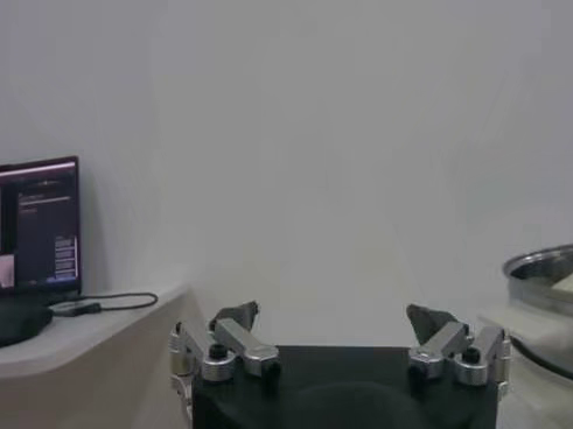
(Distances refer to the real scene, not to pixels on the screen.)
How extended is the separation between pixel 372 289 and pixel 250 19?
0.53 meters

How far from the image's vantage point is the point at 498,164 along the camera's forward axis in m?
0.63

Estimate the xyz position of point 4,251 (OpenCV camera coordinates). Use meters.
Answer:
(-0.499, 0.065, 0.720)

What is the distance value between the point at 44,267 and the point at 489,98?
825 mm

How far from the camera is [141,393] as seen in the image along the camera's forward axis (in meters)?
0.75

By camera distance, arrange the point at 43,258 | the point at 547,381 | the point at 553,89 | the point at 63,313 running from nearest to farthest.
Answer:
the point at 547,381, the point at 63,313, the point at 553,89, the point at 43,258

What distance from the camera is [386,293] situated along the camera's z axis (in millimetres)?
667

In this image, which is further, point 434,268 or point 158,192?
point 158,192

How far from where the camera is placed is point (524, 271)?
1.359ft

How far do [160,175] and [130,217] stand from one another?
0.10m

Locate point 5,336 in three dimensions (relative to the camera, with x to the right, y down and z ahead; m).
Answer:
(-0.305, 0.133, 0.442)

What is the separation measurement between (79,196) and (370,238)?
524mm

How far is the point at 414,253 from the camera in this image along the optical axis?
0.66 meters

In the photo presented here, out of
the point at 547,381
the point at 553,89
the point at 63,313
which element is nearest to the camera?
the point at 547,381

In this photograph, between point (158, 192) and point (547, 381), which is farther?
point (158, 192)

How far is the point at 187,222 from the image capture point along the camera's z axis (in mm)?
719

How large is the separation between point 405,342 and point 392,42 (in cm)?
52.8

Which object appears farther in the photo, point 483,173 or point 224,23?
point 224,23

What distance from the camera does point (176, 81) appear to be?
71.9 cm

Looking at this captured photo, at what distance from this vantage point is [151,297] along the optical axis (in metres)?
0.59

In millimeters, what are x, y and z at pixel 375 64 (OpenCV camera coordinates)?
(156, -262, 661)

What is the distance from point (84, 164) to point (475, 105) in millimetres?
718

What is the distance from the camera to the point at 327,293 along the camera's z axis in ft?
2.24
